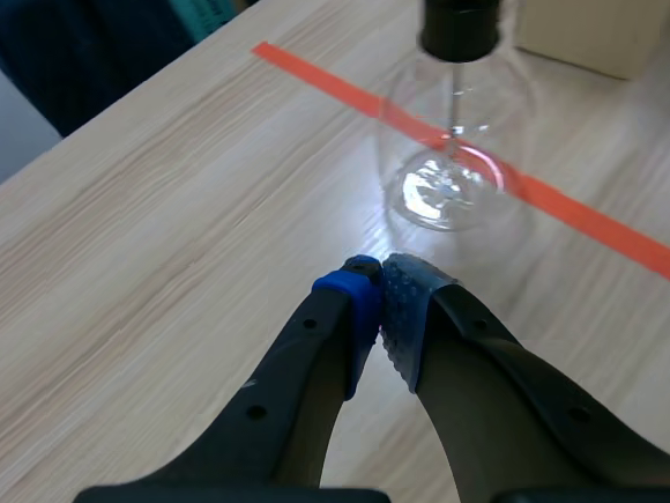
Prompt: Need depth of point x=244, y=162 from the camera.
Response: 0.363m

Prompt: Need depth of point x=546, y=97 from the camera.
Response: 0.340m

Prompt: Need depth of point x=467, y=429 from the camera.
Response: 0.087m

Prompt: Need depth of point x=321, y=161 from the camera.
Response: 0.348m

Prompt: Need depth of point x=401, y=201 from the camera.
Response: 0.315m

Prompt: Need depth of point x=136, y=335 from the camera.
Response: 0.300m

